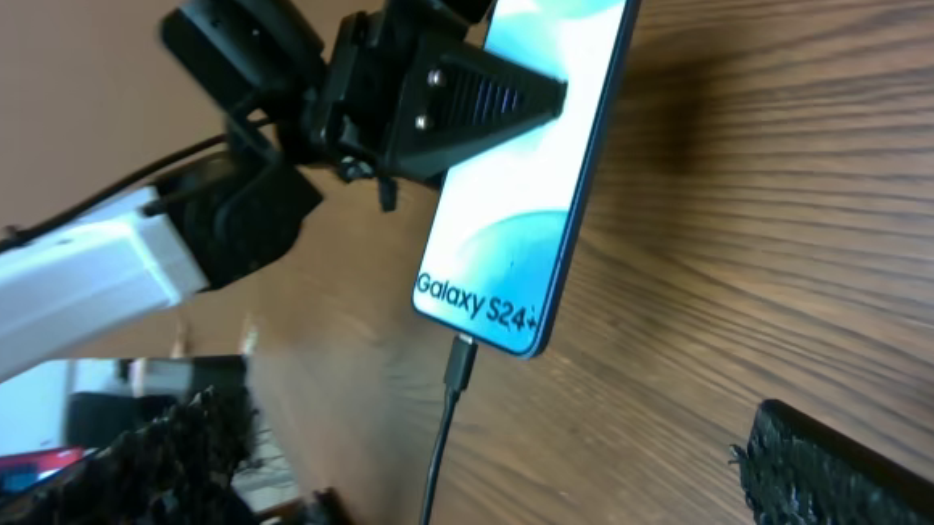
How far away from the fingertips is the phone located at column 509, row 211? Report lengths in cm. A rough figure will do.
13 cm.

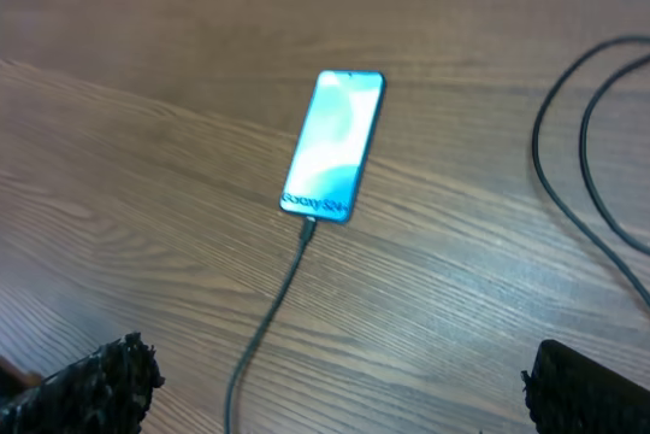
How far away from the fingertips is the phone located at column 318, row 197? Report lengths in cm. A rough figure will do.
29 cm.

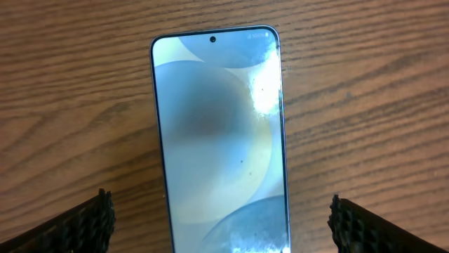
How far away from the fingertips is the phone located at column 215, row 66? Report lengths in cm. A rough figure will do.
8 cm.

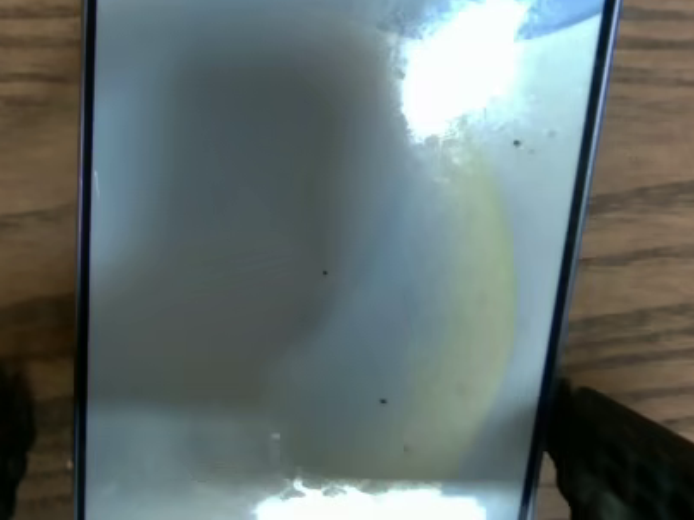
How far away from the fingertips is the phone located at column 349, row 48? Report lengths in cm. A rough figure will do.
6 cm.

